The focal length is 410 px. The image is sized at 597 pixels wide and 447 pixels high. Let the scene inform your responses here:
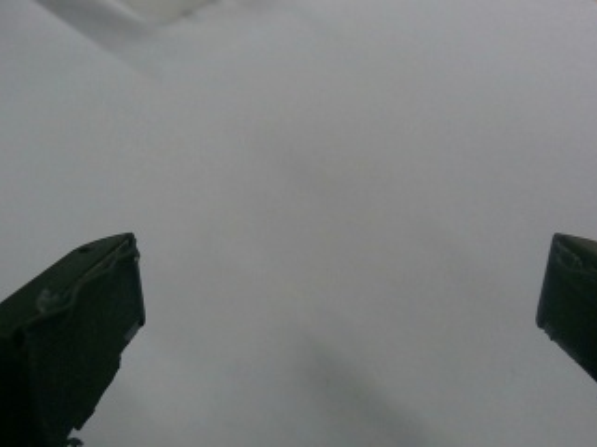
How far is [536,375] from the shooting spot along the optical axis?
0.159 meters

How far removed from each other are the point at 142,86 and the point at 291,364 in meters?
0.177

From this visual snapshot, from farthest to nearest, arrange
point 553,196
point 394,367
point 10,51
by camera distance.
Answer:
point 10,51 → point 553,196 → point 394,367

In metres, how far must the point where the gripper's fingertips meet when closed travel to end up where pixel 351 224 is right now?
0.082

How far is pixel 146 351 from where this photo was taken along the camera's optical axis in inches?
6.14

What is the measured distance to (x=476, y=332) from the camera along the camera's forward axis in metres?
0.167

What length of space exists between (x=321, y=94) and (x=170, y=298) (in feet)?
0.486

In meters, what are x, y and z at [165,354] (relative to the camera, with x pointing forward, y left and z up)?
(0.155, 0.051, -0.050)

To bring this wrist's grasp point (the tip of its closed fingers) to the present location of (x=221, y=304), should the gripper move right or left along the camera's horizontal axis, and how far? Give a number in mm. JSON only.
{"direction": "left", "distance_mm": 42}

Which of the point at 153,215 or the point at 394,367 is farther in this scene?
the point at 153,215

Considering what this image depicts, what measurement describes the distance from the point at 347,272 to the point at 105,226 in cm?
11.1

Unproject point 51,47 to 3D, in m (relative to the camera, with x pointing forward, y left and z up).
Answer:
(0.247, 0.151, 0.108)

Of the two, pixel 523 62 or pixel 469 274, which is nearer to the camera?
pixel 469 274

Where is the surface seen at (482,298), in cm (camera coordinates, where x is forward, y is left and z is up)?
(17.5, -8.0, -3.3)

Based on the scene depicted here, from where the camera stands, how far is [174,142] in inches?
8.40

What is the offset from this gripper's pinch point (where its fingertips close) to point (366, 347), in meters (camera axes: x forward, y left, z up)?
(0.049, -0.017, -0.043)

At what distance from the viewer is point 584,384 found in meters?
0.159

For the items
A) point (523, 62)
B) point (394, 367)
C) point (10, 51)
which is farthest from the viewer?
point (523, 62)

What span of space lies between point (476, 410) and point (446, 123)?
15.6cm

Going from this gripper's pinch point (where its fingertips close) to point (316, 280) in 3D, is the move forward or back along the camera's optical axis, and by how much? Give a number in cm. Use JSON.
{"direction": "forward", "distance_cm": 6.4}

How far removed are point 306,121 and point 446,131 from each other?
0.081m

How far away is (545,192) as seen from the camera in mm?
210

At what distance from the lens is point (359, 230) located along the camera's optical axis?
0.192 m

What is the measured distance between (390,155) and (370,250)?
0.204ft

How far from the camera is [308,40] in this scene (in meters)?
0.270

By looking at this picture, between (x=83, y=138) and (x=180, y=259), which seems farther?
(x=83, y=138)

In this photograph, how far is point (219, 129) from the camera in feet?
0.725
